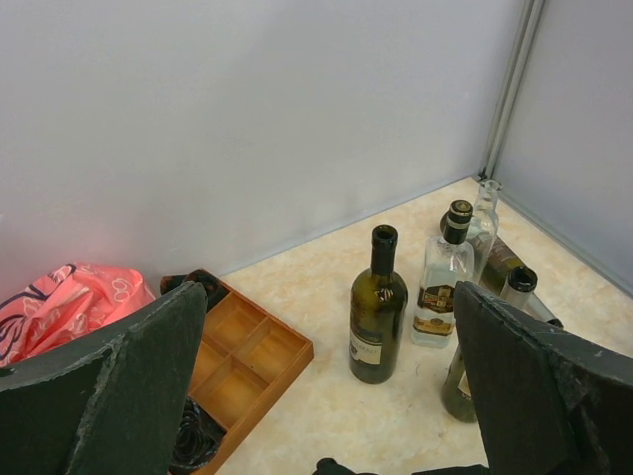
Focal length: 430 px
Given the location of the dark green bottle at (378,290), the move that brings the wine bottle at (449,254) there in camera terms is 9.9 cm to the left, 4.3 cm down and 3.9 cm back.
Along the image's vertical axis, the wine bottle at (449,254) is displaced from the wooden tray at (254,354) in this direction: up.
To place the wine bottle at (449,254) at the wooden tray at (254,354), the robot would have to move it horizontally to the left in the image.
